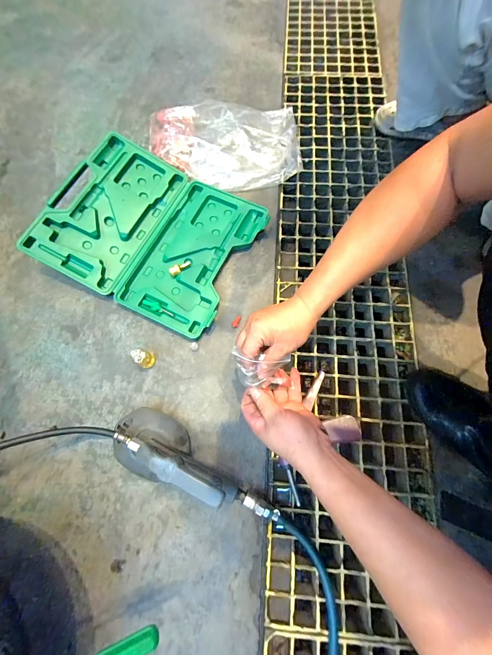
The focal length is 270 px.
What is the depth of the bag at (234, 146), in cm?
66.1
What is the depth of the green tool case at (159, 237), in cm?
57.3
